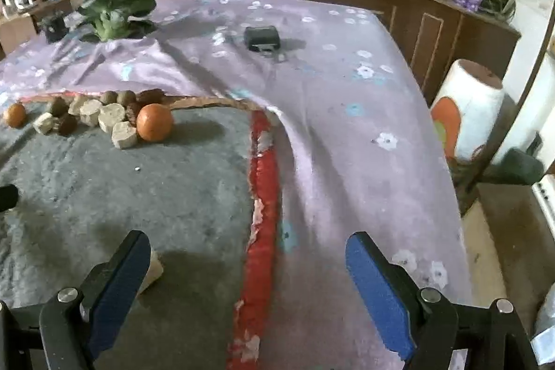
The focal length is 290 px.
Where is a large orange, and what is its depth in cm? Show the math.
Location: (155, 119)
Edge pixels: (154, 103), (154, 141)
Apparent size = 141 − 103 = 38 px
Real size ≈ 3.4 cm
Distance = focal length × real size / apparent size = 290 × 3.4 / 38 = 25.9 cm
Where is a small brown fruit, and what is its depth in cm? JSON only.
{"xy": [15, 116], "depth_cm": 28.6}
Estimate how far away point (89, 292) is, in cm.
6.9
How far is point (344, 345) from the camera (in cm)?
13.7
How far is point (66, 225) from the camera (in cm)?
20.0
